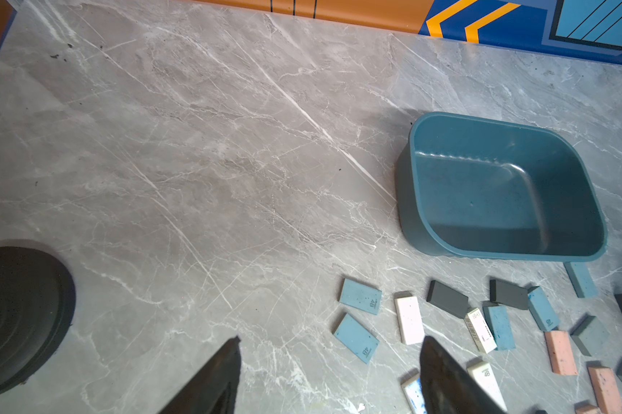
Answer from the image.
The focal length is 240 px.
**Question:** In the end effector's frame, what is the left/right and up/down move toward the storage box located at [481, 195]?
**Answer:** right 210mm and down 46mm

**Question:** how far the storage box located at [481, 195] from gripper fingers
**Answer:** 333mm

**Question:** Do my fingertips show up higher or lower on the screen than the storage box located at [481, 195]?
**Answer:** lower

